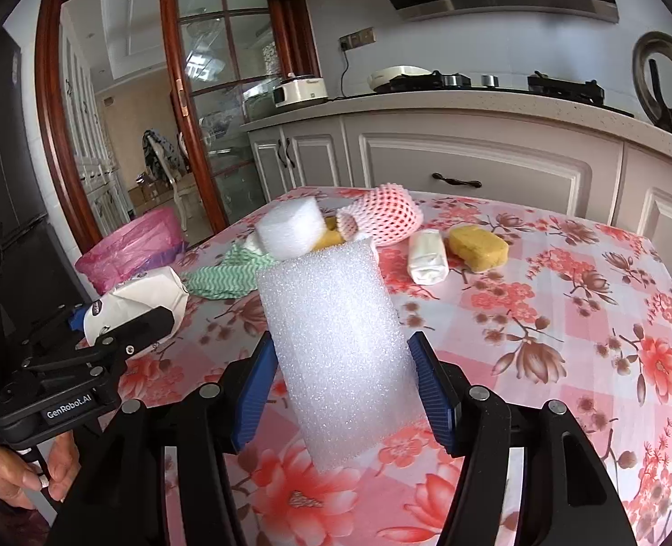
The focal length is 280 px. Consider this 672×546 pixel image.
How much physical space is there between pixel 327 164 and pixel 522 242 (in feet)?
2.424

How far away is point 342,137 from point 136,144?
17.969ft

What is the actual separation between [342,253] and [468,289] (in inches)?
7.68

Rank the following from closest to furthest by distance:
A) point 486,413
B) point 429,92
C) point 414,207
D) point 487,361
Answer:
point 486,413 → point 487,361 → point 414,207 → point 429,92

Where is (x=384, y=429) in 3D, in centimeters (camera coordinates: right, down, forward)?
(2.0, 6.7, 10.5)

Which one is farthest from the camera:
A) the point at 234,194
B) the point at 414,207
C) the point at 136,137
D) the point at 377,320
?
the point at 136,137

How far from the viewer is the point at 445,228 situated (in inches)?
14.91

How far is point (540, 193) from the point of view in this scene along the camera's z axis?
1.385 feet

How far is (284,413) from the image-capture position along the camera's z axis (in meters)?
0.192

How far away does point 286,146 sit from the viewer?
104.4 centimetres

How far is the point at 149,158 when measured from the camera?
2126 millimetres

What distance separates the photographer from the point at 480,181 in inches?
20.67

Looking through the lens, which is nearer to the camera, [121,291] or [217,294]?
[121,291]

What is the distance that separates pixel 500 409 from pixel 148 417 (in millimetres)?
106

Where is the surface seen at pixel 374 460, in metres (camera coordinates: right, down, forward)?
(0.024, 0.122, 0.151)

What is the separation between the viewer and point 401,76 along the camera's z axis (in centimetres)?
72.5

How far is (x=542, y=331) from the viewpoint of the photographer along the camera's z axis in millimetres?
197

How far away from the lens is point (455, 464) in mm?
134

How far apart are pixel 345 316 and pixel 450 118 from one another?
0.566 meters

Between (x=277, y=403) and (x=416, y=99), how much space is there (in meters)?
0.612

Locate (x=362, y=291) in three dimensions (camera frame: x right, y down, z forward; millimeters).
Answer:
(11, 8, 120)

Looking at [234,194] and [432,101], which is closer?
[432,101]

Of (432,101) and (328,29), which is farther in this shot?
(328,29)
